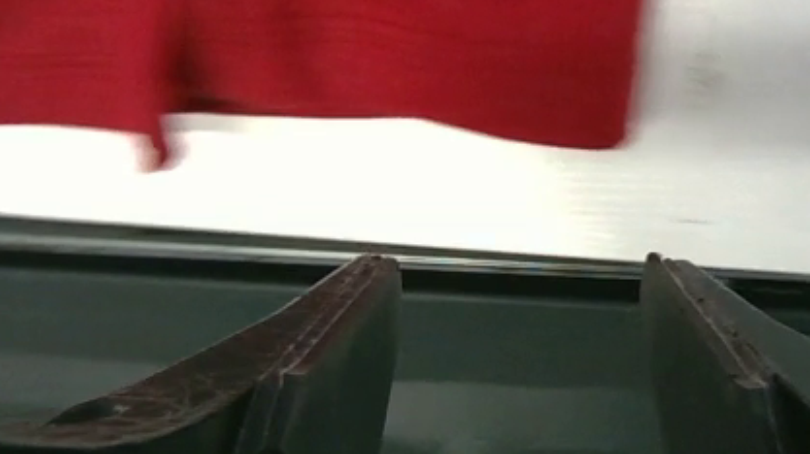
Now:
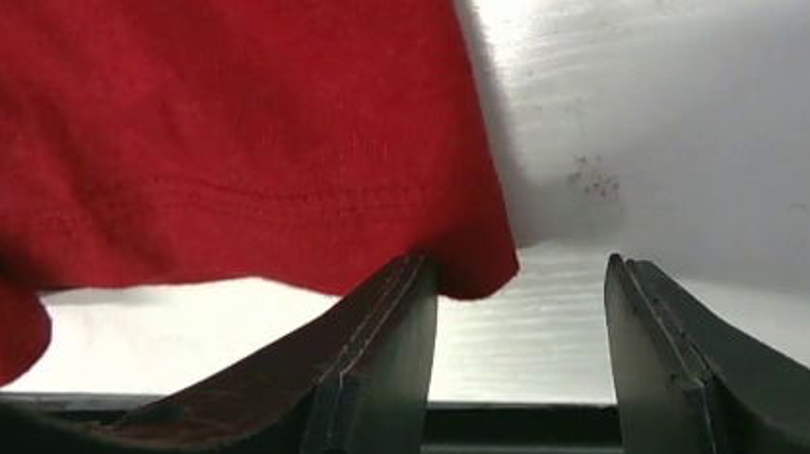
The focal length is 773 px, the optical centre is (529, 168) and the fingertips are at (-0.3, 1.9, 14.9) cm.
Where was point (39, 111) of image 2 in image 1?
out of view
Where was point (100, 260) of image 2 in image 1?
[263, 77]
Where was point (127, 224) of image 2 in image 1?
[299, 50]
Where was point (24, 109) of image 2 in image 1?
out of view
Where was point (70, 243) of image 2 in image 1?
[244, 55]
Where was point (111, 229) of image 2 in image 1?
[284, 51]
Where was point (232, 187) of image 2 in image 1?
[414, 31]
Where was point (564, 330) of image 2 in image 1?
[635, 195]
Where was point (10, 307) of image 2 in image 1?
[168, 108]
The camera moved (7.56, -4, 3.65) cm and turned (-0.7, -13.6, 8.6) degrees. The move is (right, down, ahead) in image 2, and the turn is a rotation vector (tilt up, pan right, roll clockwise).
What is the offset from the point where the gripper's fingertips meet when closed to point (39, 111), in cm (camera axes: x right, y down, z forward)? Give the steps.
Same point in image 1: out of view, so can't triangulate
Depth by eye ≈ 16.4 cm
Right of the camera ≈ -10.6 cm
Down from the camera ≈ -1.2 cm
Offset = (right, down, depth) − fingertips = (-10.6, -1.2, 16.4) − (-0.3, 1.9, 14.9) = (-10.3, -3.1, 1.5) cm
Would the fingertips close on that exact spot? no
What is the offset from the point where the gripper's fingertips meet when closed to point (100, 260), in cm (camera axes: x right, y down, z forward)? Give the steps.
Same point in image 1: (263, 77)
Lens distortion: small
With the camera's turn undone = (263, 77) rotated by (0.7, 13.6, -8.6) degrees = (445, 98)
Disparity in x = 445 − 100 = 345 px
Pixels from centre = 445 − 529 = -84 px
Depth = (focal length × move right − pixels from centre × move ahead) / disparity = (773 × 7.56 − (-84) × 3.65) / 345 = (5843.88 − (-306.6)) / 345 = 6150.48 / 345 = 17.8 cm
Right of the camera = (x − centre x) × depth / focal length = (100 − 529) × 17.8 / 773 = -9.9 cm
Down from the camera = (y − centre y) × depth / focal length = (260 − 168) × 17.8 / 773 = 2.1 cm
Offset = (right, down, depth) − fingertips = (-9.9, 2.1, 17.8) − (-0.3, 1.9, 14.9) = (-9.6, 0.2, 2.9) cm
Would the fingertips close on that exact spot? no
